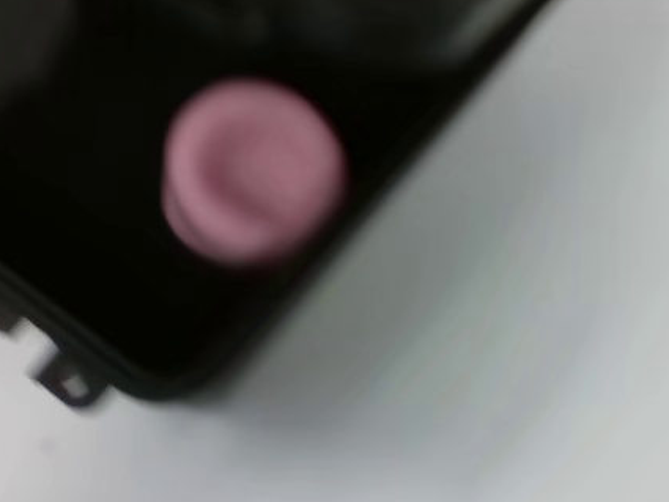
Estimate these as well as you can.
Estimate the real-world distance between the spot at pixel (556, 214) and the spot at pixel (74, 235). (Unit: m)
0.166
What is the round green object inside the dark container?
The round object in the container is pink, not green, and it looks like a short, thick disk with a dip in its top.
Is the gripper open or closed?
The gripper's fingers can't be clearly seen in this photo, so it isn't possible to tell.
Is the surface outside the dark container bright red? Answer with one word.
No
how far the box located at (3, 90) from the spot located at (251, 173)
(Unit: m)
0.096
